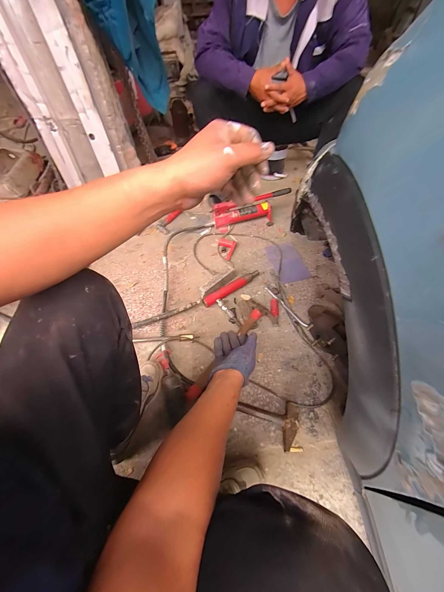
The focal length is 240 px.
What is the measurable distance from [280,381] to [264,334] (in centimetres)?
16.8

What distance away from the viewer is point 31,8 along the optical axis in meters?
0.72

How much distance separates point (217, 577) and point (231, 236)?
1074 millimetres

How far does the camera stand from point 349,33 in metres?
0.84

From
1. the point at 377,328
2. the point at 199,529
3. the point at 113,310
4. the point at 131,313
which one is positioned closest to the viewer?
the point at 199,529

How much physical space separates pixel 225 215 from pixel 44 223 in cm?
96.2

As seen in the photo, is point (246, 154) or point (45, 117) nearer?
point (246, 154)

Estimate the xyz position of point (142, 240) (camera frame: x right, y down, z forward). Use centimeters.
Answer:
(-38.5, -26.8, 114.1)

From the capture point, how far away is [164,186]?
272 mm

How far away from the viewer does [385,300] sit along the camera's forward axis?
299 mm

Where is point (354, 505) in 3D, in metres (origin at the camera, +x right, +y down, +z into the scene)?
(0.324, 0.513, 0.575)

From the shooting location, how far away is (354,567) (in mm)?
195

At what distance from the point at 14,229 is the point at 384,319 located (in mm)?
438

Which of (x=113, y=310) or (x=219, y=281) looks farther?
(x=219, y=281)

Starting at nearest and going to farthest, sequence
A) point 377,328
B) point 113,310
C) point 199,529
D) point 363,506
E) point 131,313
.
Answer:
1. point 199,529
2. point 377,328
3. point 113,310
4. point 363,506
5. point 131,313

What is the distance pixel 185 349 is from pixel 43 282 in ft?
1.90

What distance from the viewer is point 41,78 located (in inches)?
33.50

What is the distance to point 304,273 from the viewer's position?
39.48 inches

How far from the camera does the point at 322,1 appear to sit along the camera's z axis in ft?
2.62

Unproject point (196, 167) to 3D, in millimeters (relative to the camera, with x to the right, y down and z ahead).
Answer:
(-28, -146, 266)

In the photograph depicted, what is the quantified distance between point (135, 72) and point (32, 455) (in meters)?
1.30

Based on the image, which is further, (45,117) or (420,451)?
(45,117)

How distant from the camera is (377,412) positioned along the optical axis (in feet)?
1.14
